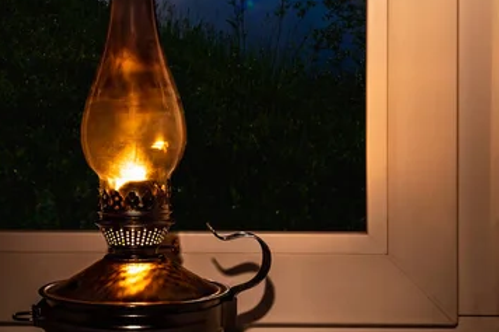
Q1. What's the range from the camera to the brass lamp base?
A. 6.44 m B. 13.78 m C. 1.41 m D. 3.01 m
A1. C. 1.41 m

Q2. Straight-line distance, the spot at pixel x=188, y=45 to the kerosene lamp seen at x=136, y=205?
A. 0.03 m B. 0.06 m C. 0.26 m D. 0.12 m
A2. C. 0.26 m

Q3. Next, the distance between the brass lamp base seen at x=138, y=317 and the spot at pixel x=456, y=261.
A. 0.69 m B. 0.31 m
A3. B. 0.31 m

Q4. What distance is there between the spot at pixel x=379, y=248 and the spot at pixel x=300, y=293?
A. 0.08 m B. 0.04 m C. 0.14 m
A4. A. 0.08 m

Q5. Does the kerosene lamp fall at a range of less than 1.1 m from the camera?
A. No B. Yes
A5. A. No

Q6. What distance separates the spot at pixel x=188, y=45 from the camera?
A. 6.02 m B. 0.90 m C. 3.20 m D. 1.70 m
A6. D. 1.70 m

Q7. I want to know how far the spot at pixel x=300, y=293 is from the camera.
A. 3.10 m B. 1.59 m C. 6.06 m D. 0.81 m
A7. B. 1.59 m

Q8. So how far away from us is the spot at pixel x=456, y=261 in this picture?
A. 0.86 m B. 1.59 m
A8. B. 1.59 m

